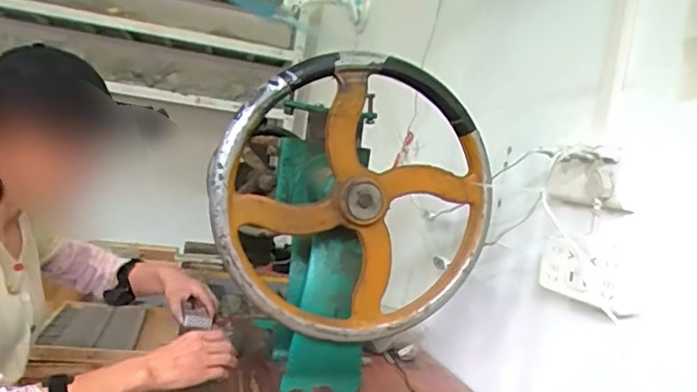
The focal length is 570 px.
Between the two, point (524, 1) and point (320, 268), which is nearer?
point (320, 268)

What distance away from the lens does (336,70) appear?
761 millimetres

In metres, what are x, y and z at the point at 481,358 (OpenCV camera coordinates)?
(0.239, 0.290, 1.017)

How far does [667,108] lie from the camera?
2.213ft

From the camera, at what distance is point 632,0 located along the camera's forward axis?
0.75 m

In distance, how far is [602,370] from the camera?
73.3 cm

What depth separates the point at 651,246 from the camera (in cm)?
68.2

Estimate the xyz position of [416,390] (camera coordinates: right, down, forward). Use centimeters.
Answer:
(11.7, 33.4, 97.4)

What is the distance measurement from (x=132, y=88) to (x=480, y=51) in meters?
1.88

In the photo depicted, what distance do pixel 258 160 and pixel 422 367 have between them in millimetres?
1036

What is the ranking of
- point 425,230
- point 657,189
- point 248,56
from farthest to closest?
point 248,56, point 425,230, point 657,189

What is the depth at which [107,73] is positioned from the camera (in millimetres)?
2582

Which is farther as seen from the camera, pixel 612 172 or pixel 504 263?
pixel 504 263

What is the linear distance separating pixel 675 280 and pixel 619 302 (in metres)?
0.07

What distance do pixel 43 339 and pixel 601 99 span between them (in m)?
1.18

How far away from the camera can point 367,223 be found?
774 mm

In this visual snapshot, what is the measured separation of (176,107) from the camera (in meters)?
2.73

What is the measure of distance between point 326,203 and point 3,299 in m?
0.49

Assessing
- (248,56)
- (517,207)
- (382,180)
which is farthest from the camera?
(248,56)

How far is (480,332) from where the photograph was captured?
1027 mm

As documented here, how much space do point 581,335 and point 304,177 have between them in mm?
496

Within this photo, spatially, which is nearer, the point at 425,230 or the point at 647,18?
the point at 647,18

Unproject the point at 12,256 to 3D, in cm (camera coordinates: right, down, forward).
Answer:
(-51.6, 9.3, 87.1)
